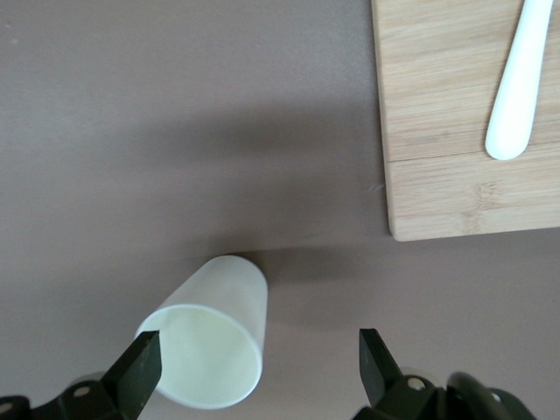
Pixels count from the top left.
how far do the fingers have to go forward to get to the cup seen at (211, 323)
About 8.8 centimeters
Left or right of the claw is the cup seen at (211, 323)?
Left
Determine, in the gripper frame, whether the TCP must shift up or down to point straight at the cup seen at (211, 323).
Down
